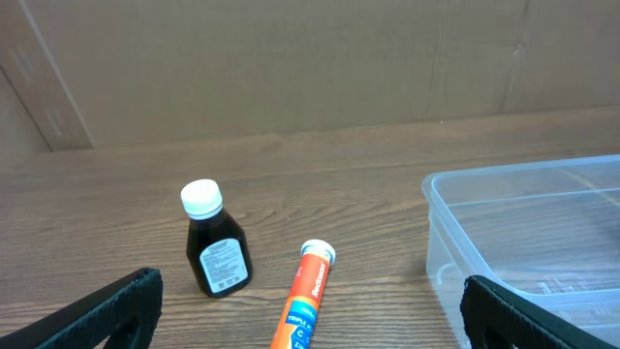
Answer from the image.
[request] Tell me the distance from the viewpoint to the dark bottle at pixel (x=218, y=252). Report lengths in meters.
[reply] About 0.269m from the camera.
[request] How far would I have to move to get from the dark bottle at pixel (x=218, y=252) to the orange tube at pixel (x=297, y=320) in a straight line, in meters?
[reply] Approximately 0.088m.
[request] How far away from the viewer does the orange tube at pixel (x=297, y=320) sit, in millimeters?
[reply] Roughly 237mm.
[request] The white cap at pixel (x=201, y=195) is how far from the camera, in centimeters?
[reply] About 25.2cm from the camera.
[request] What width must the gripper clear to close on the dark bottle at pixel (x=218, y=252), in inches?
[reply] Best guess: 1.9in.
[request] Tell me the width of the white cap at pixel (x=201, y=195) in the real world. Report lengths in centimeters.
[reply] That'd be about 2.9cm.
